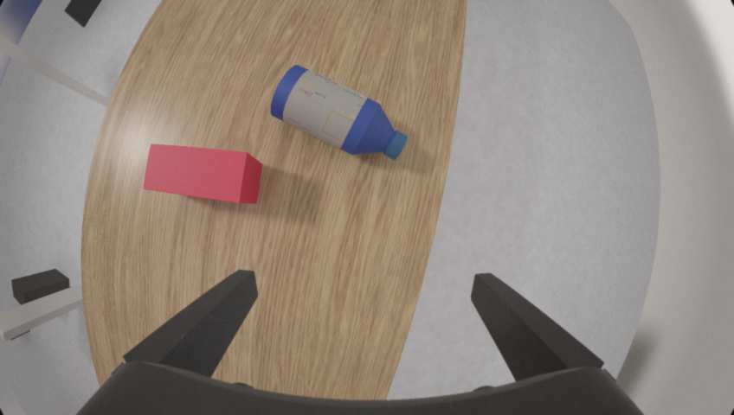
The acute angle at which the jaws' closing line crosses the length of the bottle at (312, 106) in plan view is 25 deg.
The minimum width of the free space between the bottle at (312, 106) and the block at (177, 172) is 4.8 centimeters.
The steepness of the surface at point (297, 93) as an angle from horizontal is 16 deg.
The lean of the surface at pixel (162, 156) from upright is 90 deg.
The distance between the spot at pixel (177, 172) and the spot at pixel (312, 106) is 14.0 centimeters.
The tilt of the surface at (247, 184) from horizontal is 90 deg.
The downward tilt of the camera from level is 80 deg.
